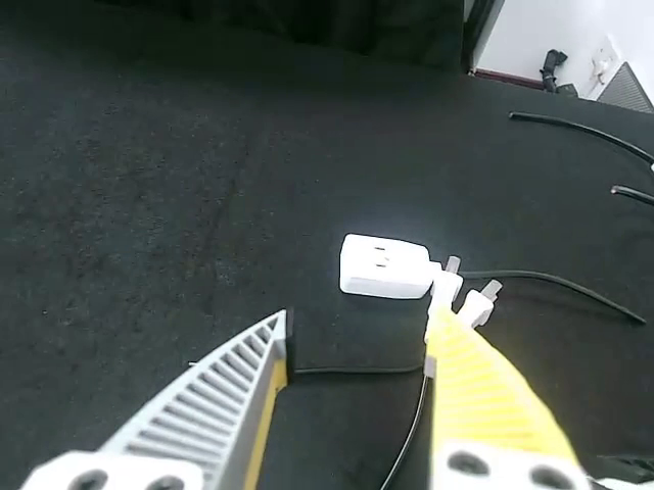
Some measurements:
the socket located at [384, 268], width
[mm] 33 millimeters
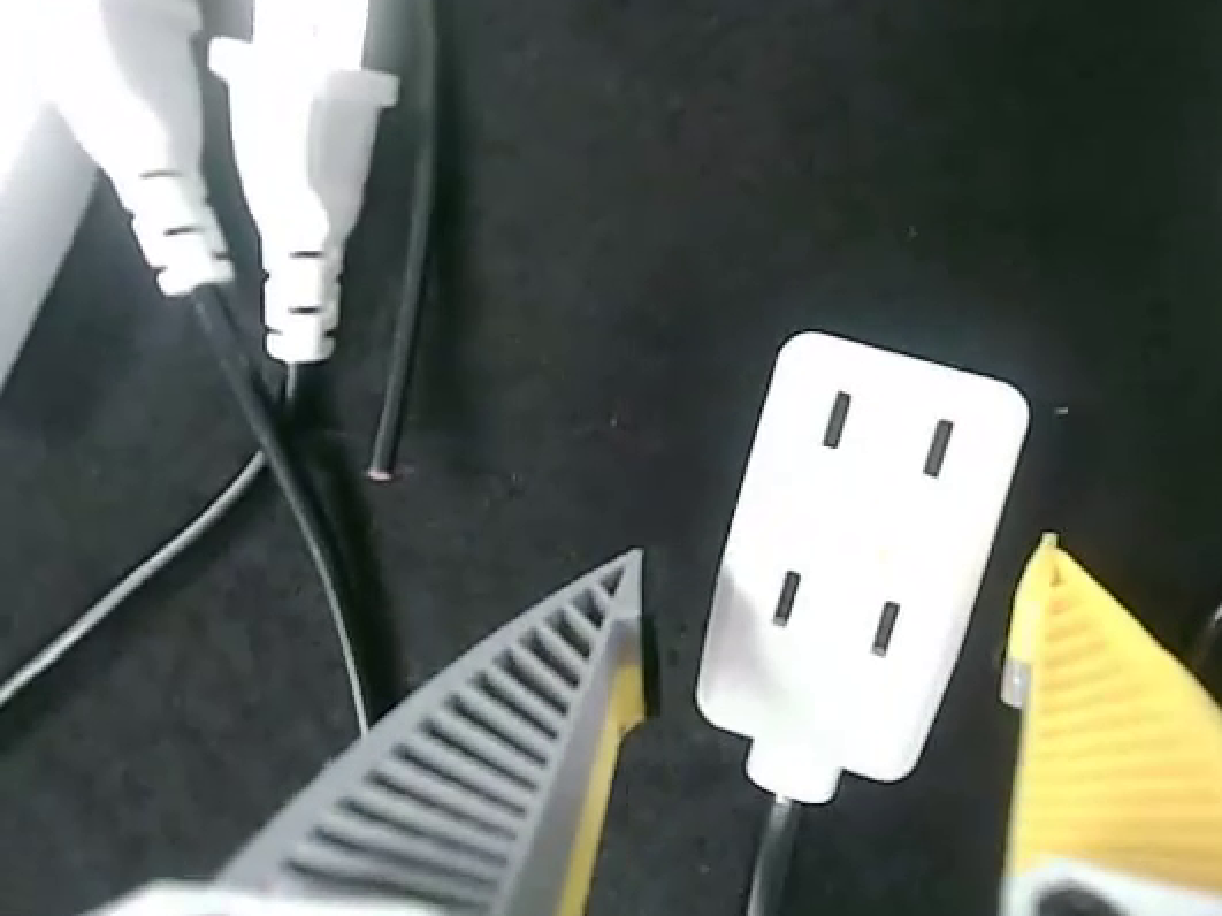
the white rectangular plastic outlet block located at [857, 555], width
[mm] 29 millimeters
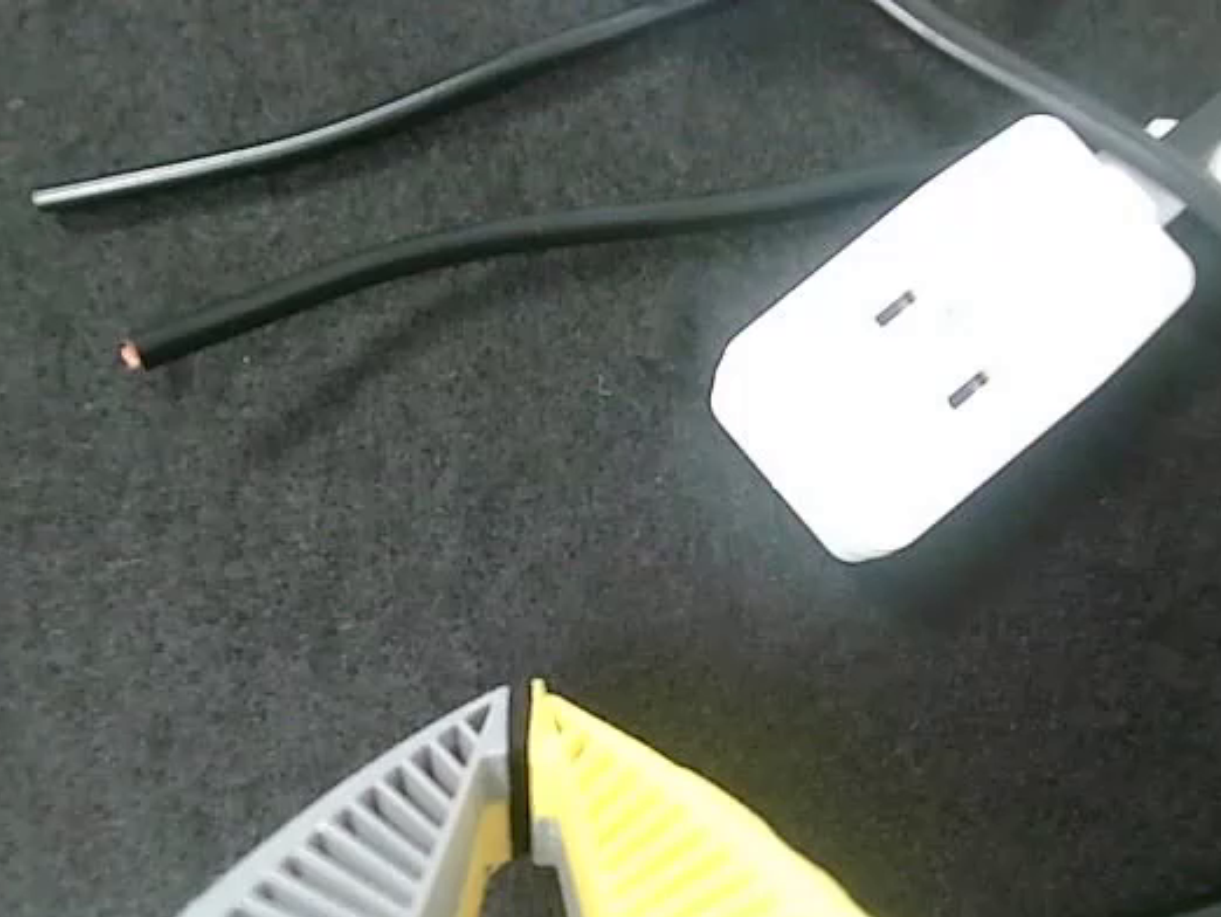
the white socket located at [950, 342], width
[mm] 29 millimeters
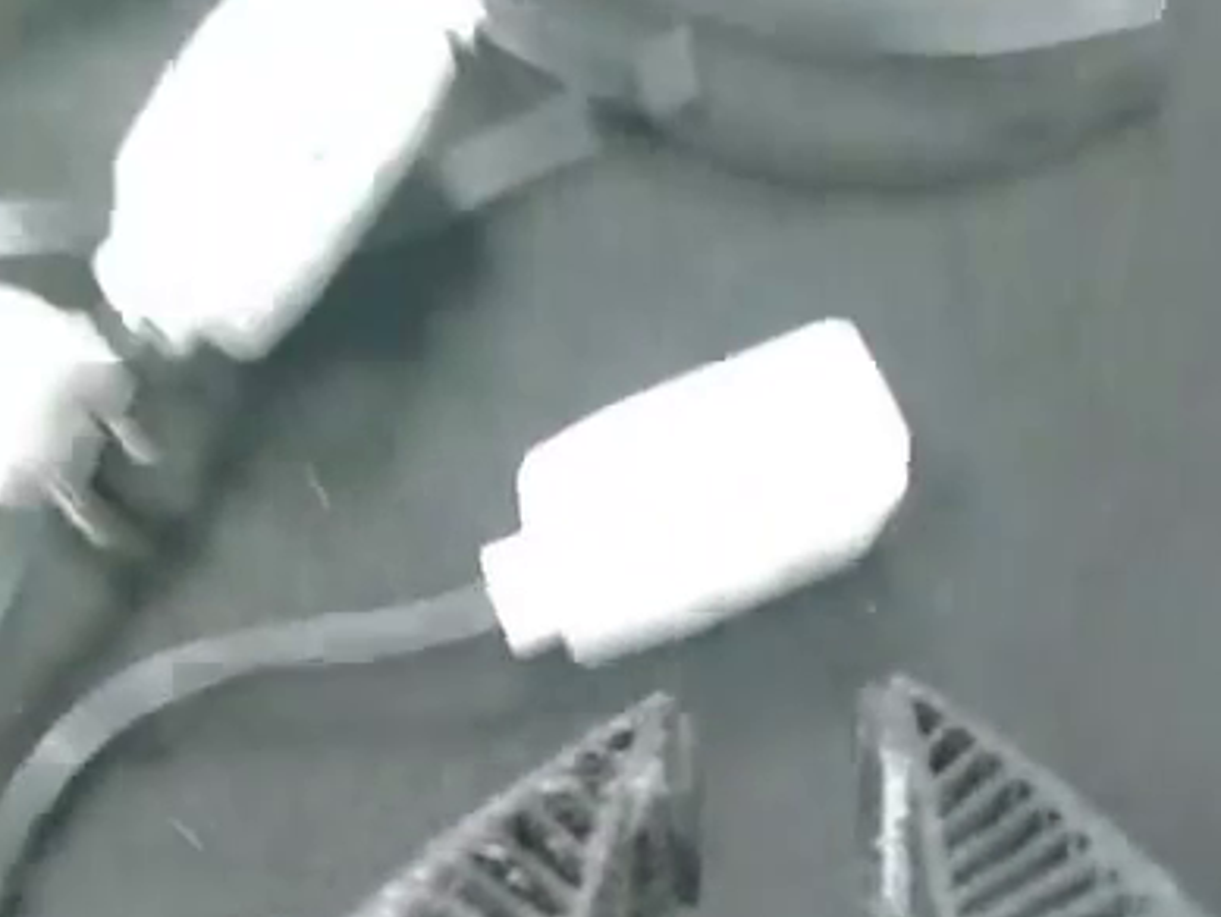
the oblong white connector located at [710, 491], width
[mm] 32 millimeters
